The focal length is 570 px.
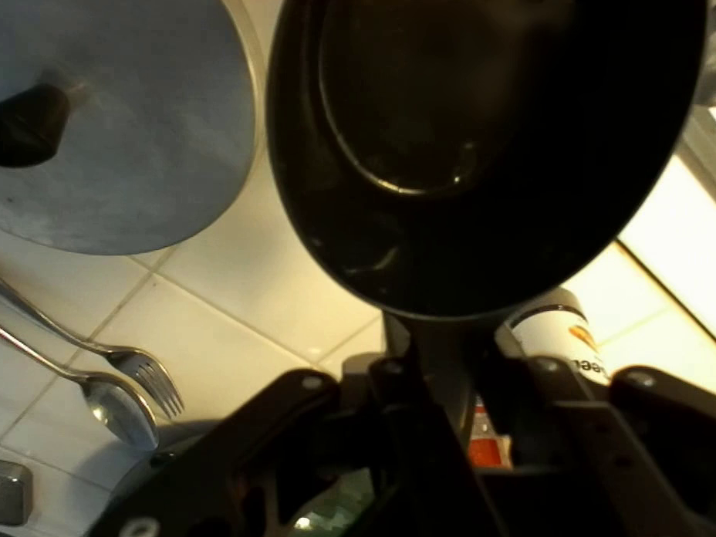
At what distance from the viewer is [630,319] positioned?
0.325 m

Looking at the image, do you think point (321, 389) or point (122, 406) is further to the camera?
point (122, 406)

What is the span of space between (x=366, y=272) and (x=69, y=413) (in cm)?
31.9

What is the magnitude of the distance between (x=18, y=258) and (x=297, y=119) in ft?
0.753

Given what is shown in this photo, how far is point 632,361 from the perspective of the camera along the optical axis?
1.139 feet

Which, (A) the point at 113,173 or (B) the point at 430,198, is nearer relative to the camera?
(B) the point at 430,198

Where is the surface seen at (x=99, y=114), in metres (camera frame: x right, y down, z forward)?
(-0.098, -0.058, 0.211)

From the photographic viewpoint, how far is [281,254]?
28.9 centimetres

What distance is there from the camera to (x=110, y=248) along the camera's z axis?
25.5cm

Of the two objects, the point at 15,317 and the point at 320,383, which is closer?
the point at 320,383

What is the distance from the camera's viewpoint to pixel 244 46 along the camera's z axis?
0.200 meters

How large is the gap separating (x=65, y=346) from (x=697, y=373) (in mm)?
385

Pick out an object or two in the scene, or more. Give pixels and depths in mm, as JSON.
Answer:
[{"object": "nearby jar", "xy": [550, 332], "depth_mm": 286}, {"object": "black pan", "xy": [486, 155], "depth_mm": 166}]

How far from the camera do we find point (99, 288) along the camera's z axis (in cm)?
30.2

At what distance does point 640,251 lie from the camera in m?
0.297

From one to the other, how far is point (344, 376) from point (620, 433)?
60 mm

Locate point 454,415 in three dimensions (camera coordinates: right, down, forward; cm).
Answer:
(2.4, 3.7, 14.4)

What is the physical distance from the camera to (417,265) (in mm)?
149
